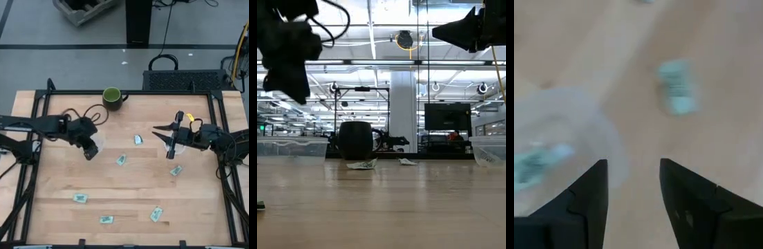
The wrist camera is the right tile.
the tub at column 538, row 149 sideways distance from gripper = Left by 0.076 m
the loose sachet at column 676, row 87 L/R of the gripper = Right
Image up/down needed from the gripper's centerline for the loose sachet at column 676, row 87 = Up
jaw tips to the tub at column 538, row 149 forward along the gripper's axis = 0.085 m
